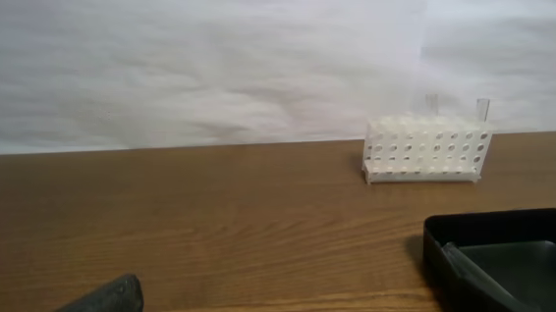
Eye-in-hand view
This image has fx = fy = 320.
Input: how far in front of the tool tip is the black tray @ (521, 263), along the approach
A rough figure will do.
Output: 20 cm
Input: Tell me the sideways distance I'd have to cover to line up with the black tray @ (521, 263). A rough figure will do.
Output: 24 cm to the right
